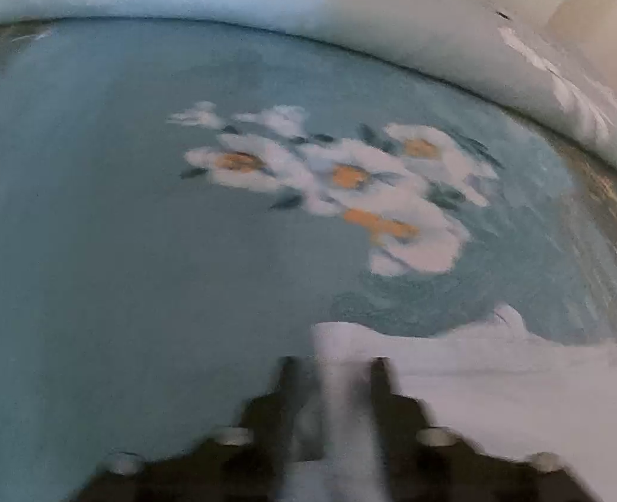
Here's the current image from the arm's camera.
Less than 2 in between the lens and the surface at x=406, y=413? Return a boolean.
False
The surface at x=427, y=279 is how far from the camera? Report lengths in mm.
182 mm
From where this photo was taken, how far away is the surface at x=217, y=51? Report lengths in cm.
25.7 cm
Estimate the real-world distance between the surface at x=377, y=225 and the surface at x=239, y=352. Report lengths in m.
0.102 m
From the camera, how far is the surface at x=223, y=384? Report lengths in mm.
127 mm
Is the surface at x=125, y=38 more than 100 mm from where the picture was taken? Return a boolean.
True
